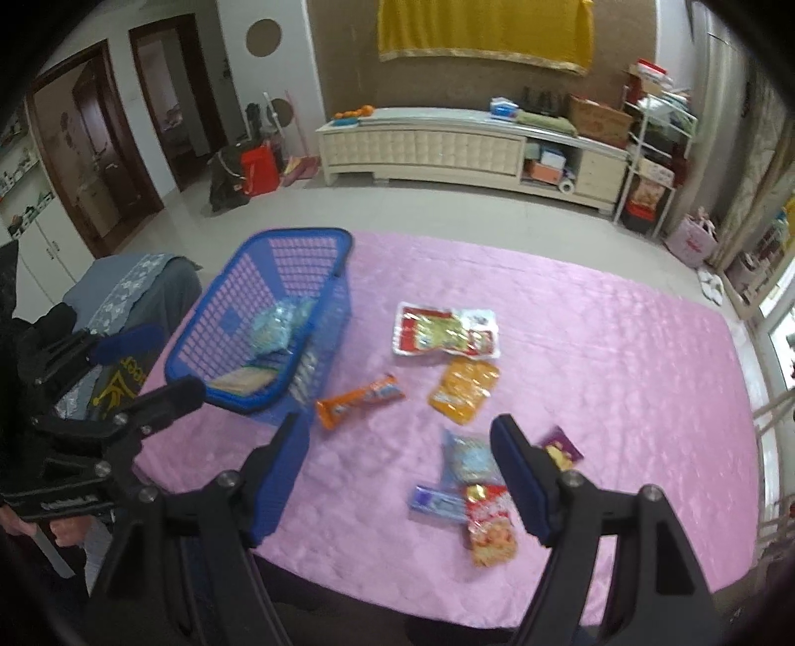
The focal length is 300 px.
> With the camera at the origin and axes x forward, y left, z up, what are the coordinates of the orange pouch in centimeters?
(36.4, -7.9, -6.5)
